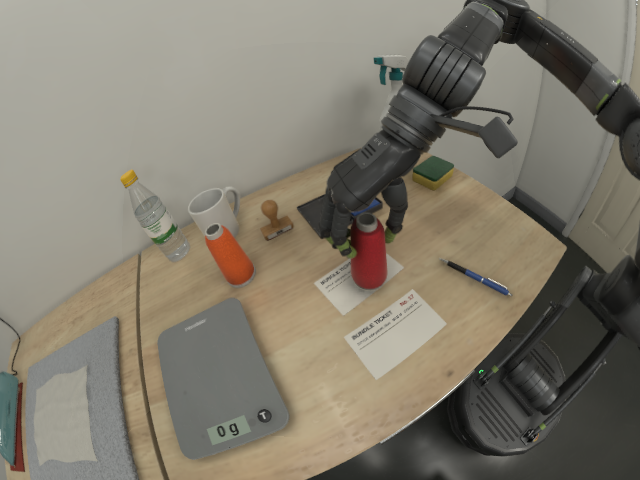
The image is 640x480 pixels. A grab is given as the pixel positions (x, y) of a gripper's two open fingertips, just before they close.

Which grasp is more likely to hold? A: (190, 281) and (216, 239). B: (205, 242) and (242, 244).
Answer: B

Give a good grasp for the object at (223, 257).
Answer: [[206, 257], [240, 235]]

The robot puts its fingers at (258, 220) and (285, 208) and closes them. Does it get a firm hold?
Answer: Yes

